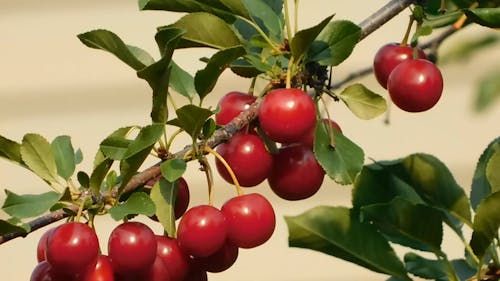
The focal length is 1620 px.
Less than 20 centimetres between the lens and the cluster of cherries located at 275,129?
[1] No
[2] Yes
1
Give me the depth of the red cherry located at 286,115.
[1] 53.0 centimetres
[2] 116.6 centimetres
1
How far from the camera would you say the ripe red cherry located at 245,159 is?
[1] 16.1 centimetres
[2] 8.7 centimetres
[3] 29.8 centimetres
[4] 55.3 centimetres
4
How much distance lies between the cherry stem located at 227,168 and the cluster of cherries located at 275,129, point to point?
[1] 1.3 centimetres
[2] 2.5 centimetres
2
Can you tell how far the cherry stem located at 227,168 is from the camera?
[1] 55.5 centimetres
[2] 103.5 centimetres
1
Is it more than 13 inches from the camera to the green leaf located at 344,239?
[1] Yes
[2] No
1
